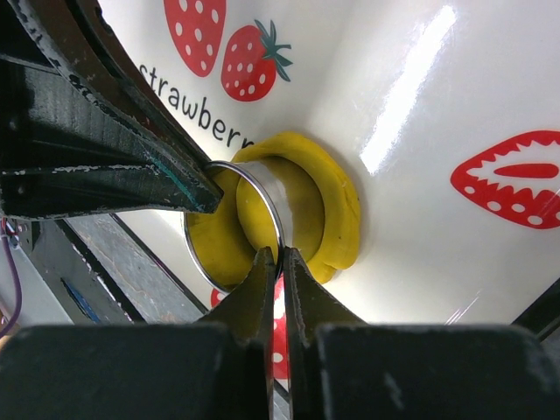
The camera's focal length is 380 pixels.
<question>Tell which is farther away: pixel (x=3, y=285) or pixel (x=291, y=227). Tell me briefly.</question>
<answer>Pixel (x=3, y=285), it's more distant.</answer>
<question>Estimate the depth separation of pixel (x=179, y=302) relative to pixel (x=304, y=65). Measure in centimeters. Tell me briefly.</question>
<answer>12.5cm.</answer>
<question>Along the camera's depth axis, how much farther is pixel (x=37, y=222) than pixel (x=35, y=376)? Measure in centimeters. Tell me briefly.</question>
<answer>by 38.8cm</answer>
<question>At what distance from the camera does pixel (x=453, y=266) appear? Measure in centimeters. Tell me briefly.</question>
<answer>I'd say 13.8cm.</answer>
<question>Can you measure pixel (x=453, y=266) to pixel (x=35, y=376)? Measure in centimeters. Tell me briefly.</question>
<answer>That's roughly 13.6cm.</answer>
